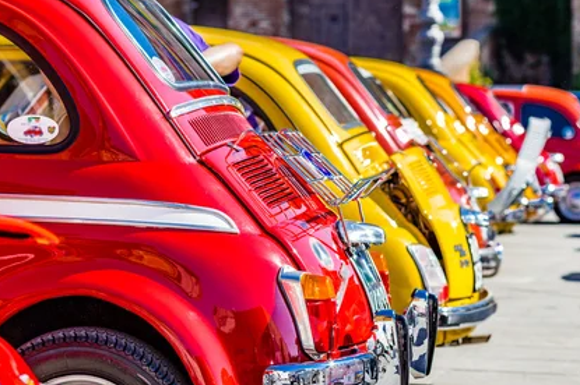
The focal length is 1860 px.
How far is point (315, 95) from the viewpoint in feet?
33.4

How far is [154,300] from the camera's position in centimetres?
618

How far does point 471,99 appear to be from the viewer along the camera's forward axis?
22.8m

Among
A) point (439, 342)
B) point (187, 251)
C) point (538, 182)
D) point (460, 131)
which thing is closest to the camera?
point (187, 251)

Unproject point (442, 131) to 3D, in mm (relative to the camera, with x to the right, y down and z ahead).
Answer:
(1362, -543, 16689)

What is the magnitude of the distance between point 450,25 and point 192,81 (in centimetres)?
4789

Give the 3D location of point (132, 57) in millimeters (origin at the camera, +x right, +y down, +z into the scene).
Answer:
(-563, -481, 6643)

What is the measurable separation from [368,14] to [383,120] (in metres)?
46.2

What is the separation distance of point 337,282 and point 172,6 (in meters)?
51.9

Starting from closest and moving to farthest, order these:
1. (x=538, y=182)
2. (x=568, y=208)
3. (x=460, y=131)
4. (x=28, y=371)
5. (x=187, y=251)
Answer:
(x=28, y=371), (x=187, y=251), (x=460, y=131), (x=538, y=182), (x=568, y=208)

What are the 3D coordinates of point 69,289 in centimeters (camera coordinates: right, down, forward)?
(-74, 33, 624)

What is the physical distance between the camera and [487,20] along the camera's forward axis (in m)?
53.8

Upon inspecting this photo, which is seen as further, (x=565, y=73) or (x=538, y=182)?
(x=565, y=73)

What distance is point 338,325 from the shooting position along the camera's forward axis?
6519 mm

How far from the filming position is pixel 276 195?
22.1 ft

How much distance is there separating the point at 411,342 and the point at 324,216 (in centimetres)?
60

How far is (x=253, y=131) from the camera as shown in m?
7.26

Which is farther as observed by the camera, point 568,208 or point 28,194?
point 568,208

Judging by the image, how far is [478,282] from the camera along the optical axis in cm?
1020

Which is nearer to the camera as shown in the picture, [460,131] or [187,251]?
[187,251]

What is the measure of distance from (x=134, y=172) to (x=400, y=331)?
119 centimetres

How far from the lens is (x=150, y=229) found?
632cm

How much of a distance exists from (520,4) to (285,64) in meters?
42.9
